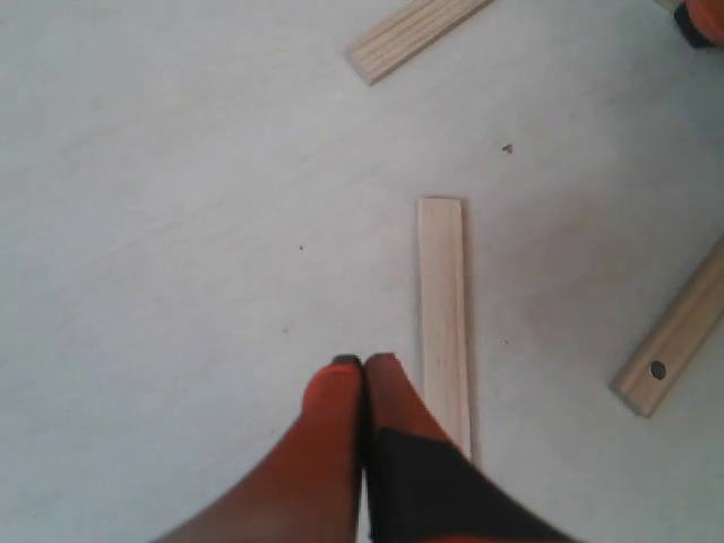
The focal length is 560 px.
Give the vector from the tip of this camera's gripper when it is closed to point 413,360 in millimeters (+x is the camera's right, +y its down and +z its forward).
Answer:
(19, 12, 95)

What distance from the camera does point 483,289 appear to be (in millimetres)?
226

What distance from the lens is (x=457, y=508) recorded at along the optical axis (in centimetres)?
6.6

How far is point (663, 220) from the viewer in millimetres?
249

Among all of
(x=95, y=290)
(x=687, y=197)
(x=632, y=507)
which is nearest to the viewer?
(x=95, y=290)

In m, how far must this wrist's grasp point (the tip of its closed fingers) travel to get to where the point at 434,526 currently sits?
0.06

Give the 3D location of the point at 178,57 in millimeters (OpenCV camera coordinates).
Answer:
(-71, -74, 220)

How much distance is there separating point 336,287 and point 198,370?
0.190ft

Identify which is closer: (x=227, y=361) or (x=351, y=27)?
(x=227, y=361)

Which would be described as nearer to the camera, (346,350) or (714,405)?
(346,350)

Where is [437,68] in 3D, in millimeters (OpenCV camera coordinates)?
(33, -77, 241)

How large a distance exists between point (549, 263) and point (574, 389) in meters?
0.05

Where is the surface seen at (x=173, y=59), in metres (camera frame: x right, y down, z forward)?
(-0.073, -0.073, 0.219)

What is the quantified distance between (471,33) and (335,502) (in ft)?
0.74

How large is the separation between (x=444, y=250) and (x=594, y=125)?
0.09 metres

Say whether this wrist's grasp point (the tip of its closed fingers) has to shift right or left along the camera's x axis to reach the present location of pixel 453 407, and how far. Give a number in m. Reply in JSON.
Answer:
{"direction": "right", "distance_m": 0.034}

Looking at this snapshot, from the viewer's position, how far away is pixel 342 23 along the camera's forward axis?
23.7 centimetres

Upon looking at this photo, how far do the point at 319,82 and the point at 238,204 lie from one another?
2.44 inches

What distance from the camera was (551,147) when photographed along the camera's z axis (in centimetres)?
24.5

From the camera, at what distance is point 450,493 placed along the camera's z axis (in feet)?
0.23

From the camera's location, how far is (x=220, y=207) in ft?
0.69

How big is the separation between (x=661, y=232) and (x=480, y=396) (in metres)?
0.11

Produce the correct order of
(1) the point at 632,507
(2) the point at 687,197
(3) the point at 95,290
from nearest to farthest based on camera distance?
1. (3) the point at 95,290
2. (1) the point at 632,507
3. (2) the point at 687,197

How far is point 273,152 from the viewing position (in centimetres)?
22.0

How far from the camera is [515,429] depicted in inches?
8.55

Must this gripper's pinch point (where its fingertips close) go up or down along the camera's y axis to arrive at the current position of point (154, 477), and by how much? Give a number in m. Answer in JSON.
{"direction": "down", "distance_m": 0.046}

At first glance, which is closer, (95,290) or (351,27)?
(95,290)
